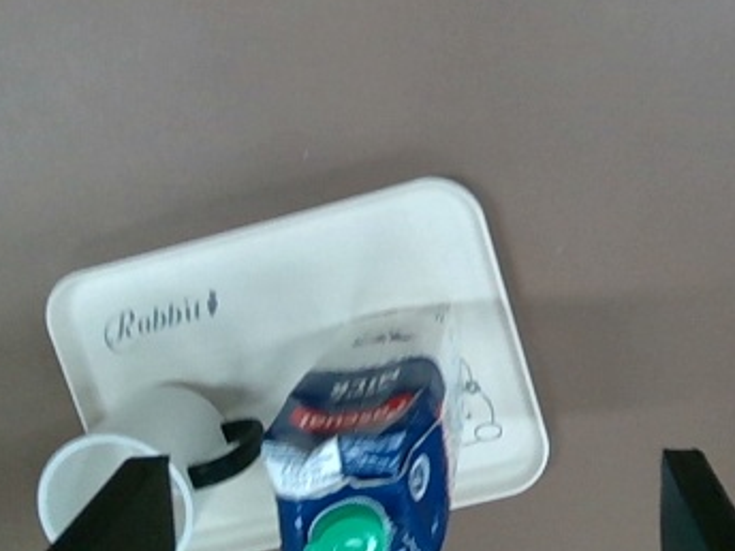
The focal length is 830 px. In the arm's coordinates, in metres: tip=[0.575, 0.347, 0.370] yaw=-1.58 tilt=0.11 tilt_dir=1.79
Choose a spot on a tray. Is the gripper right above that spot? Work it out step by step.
Tray: at (424, 246)
Going straight down, the gripper lands at: (510, 174)
Offset right in the image ≈ -0.056 m
Offset up in the image ≈ -0.046 m
Image right, in the arm's axes = (cos(yaw), sin(yaw)) = (cos(-1.58), sin(-1.58)) = (-0.009, -1.000)
Image up, in the arm's axes = (-sin(yaw), cos(yaw)) = (1.000, -0.009)
Move = offset right · image right + offset up · image up = -0.056 · (-0.009, -1.000) + (-0.046) · (1.000, -0.009) = (-0.045, 0.056) m
Goal = tip + move = (0.575, 0.347) + (-0.045, 0.056) = (0.530, 0.403) m
Length of the move = √((-0.045)² + 0.056²) = 0.072 m
Lined up (within 0.02 m)? 0.072 ≥ 0.02, so no
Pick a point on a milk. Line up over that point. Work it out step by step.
Milk: at (362, 451)
Going straight down, the gripper lands at: (510, 174)
Offset right in the image ≈ -0.054 m
Offset up in the image ≈ -0.090 m
Image right, in the arm's axes = (cos(yaw), sin(yaw)) = (cos(-1.58), sin(-1.58)) = (-0.009, -1.000)
Image up, in the arm's axes = (-sin(yaw), cos(yaw)) = (1.000, -0.009)
Move = offset right · image right + offset up · image up = -0.054 · (-0.009, -1.000) + (-0.090) · (1.000, -0.009) = (-0.090, 0.055) m
Goal = tip + move = (0.575, 0.347) + (-0.090, 0.055) = (0.485, 0.402) m
Length of the move = √((-0.090)² + 0.055²) = 0.105 m
Lined up before the move (within 0.02 m)? 0.105 ≥ 0.02, so no
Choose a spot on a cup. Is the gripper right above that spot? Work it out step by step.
Cup: at (159, 426)
Going straight down, the gripper lands at: (510, 174)
Offset right in the image ≈ -0.215 m
Offset up in the image ≈ -0.147 m
Image right, in the arm's axes = (cos(yaw), sin(yaw)) = (cos(-1.58), sin(-1.58)) = (-0.009, -1.000)
Image up, in the arm's axes = (-sin(yaw), cos(yaw)) = (1.000, -0.009)
Move = offset right · image right + offset up · image up = -0.215 · (-0.009, -1.000) + (-0.147) · (1.000, -0.009) = (-0.145, 0.216) m
Goal = tip + move = (0.575, 0.347) + (-0.145, 0.216) = (0.430, 0.563) m
Length of the move = √((-0.145)² + 0.216²) = 0.260 m
Lined up (within 0.02 m)? 0.260 ≥ 0.02, so no
